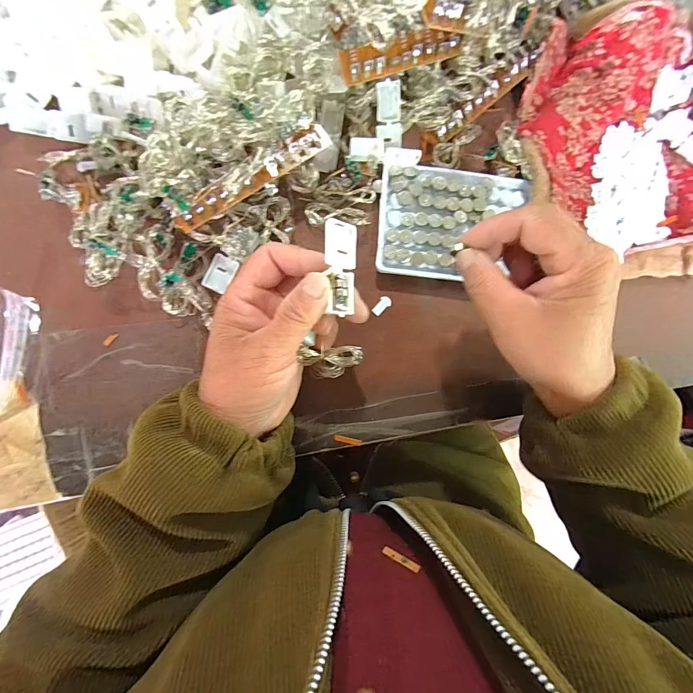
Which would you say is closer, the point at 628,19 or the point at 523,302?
the point at 523,302

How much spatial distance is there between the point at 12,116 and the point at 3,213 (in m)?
0.072

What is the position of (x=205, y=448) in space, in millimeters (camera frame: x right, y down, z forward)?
(-78, 57, 188)

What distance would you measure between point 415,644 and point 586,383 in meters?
0.158

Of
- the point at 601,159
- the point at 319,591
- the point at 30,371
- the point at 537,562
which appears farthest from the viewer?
the point at 601,159

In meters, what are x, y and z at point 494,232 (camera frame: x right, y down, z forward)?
(0.088, -0.068, 0.202)

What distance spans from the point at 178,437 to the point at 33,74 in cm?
29.1

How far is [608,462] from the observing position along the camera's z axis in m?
0.192

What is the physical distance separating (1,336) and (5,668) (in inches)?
7.35

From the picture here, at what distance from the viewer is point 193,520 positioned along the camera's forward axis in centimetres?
19.3

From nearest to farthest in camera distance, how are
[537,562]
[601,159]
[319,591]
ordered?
[319,591] < [537,562] < [601,159]

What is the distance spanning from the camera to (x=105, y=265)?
0.809ft

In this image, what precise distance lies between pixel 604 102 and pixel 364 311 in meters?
0.274

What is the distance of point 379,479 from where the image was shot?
0.327 metres

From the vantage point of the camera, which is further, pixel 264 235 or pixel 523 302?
pixel 264 235

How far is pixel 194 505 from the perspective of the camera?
7.02 inches

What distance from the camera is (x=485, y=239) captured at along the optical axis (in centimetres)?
20.7

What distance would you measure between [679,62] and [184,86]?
41.7cm

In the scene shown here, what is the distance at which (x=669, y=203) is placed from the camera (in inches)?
11.76

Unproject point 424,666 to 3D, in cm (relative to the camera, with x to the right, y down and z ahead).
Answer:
(3.5, 14.2, 15.1)

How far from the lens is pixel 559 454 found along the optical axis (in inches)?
8.05

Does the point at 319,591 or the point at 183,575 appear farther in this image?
the point at 183,575

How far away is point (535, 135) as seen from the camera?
0.280 m
